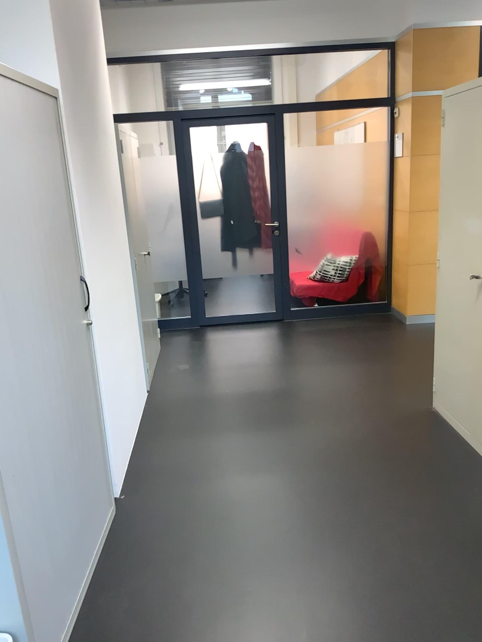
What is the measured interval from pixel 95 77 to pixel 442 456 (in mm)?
2777

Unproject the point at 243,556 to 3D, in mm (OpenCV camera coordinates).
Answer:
(15, 995, 2186)

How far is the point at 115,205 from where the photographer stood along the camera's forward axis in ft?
10.4

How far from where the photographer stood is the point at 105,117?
298cm

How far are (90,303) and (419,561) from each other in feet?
5.67

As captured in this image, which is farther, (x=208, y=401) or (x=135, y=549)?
(x=208, y=401)

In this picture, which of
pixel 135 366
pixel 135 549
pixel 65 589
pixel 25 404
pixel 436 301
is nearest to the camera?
pixel 25 404

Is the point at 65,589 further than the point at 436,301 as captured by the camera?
No

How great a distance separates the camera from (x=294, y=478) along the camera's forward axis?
273 centimetres

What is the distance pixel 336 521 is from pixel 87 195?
1930 millimetres

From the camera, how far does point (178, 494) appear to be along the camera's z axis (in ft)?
8.71

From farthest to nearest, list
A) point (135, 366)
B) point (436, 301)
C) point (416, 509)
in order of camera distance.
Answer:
point (135, 366), point (436, 301), point (416, 509)

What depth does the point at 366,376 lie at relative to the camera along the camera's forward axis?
13.1 feet

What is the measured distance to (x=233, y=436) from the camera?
126 inches

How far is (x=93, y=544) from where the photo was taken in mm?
2238

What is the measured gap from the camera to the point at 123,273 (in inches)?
133

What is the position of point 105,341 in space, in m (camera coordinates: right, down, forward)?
(-0.68, 0.14, 2.69)

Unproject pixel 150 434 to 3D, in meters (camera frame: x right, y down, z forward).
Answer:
(-0.55, 0.74, 3.31)

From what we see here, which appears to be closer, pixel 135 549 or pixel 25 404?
pixel 25 404

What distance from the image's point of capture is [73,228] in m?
2.19

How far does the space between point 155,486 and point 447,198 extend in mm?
2216

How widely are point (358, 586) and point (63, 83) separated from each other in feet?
8.28

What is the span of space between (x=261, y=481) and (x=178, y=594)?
0.82 m
